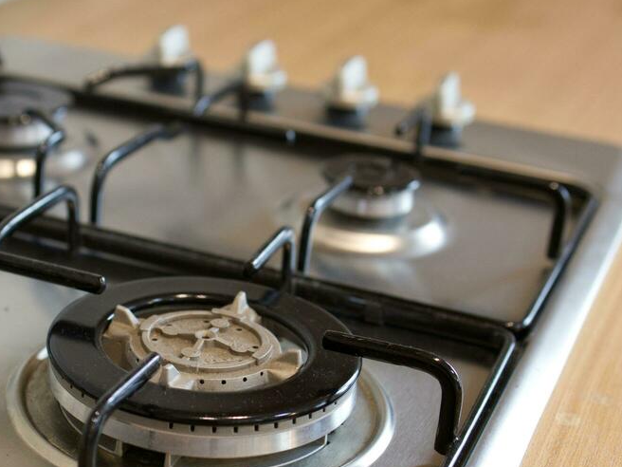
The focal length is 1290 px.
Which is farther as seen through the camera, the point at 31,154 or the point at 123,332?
the point at 31,154

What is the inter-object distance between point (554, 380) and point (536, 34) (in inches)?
31.6

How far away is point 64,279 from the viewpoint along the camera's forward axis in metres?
0.61

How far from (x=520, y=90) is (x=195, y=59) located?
313 mm

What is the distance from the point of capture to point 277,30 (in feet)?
4.39

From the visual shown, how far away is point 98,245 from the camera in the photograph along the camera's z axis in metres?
0.77

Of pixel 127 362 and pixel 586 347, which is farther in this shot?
pixel 586 347

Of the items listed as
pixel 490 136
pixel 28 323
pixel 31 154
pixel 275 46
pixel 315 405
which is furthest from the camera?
pixel 275 46

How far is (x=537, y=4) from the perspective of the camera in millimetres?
1534

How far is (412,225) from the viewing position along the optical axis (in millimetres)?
865

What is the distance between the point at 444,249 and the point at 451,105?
0.23 meters

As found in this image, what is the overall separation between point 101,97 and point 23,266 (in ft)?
1.50

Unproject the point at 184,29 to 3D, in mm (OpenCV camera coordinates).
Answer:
(-118, -189, 1216)

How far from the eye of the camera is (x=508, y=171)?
0.96 m

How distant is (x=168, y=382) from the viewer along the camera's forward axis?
0.56 meters

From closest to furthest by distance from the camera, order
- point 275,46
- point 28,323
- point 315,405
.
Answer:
point 315,405
point 28,323
point 275,46

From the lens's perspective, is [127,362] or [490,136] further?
[490,136]

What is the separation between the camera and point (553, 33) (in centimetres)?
142

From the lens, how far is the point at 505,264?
845mm

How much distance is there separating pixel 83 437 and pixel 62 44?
2.49 ft

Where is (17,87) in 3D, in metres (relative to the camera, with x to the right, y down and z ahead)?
(-0.22, -0.11, 0.98)

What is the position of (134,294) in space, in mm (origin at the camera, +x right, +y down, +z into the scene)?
(-89, 31, 648)

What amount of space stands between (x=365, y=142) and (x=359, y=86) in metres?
0.08
